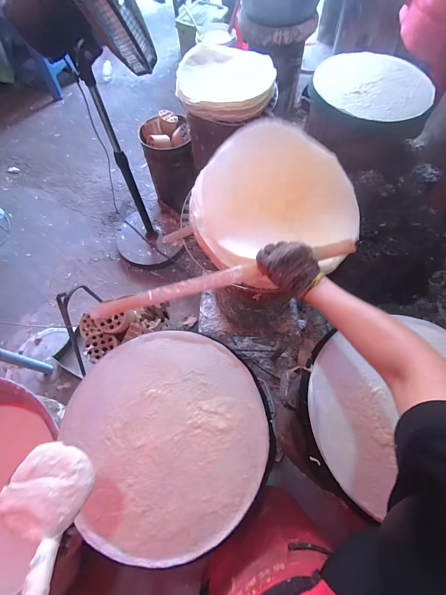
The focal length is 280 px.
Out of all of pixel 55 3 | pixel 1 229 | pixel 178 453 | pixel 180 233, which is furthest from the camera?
pixel 1 229

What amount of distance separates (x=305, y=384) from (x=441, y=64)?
1470mm

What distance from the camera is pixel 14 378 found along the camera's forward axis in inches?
51.81

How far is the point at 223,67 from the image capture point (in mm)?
1122

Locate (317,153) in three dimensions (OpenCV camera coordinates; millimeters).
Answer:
(212, -322, 629)

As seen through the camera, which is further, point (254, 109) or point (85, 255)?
point (85, 255)

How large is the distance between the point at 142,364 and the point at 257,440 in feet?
0.86

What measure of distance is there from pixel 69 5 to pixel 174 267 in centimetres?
103.0

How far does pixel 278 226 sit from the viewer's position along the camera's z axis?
2.073 feet

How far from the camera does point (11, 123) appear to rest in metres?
2.04

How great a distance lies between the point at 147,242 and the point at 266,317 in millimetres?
956

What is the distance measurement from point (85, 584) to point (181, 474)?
114.7cm

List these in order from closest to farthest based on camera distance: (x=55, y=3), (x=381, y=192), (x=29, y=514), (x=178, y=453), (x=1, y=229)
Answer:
(x=29, y=514) → (x=178, y=453) → (x=55, y=3) → (x=381, y=192) → (x=1, y=229)

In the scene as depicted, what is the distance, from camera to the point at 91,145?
6.417 feet

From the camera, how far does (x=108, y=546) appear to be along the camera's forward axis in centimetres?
45.0

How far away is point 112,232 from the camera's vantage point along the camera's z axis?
169.0 centimetres

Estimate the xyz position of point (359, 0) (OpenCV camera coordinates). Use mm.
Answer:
(734, -1599, 1515)

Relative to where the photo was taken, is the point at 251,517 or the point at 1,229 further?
the point at 1,229

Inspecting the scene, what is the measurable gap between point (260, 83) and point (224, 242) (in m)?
0.85

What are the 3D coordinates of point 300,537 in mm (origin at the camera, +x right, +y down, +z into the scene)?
(132, 408, 478)

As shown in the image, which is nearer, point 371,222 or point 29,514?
point 29,514

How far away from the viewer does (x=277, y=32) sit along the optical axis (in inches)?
63.07

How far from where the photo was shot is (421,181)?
111.8 centimetres
